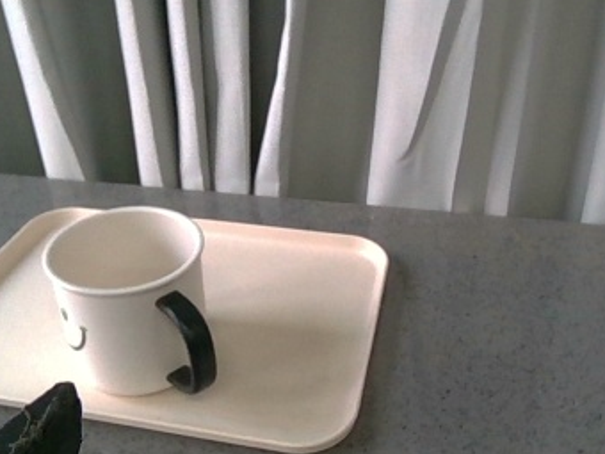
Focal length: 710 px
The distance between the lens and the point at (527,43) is 54.1 cm.
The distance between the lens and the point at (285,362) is 46.6 cm.
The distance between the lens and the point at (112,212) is 46.4 cm.
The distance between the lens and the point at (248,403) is 43.4 cm.
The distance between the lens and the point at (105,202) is 66.8 cm.
